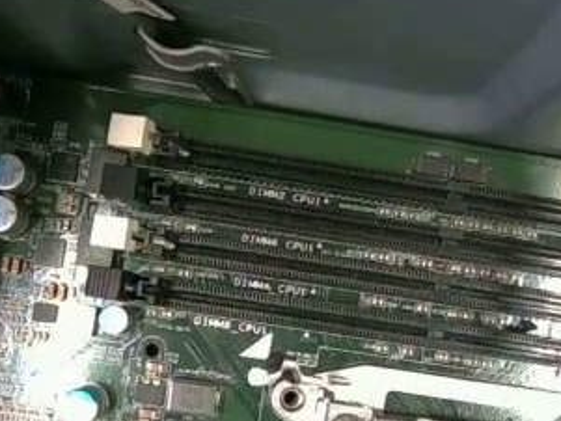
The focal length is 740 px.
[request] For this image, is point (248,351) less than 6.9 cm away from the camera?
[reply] No.
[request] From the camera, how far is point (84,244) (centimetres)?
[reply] 16.6 cm.
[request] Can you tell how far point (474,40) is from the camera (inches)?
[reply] 5.0 in.
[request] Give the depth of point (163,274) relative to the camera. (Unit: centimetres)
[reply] 16.2 cm.
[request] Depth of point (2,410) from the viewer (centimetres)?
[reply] 16.1 cm.
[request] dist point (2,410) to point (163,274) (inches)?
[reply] 1.9 in.
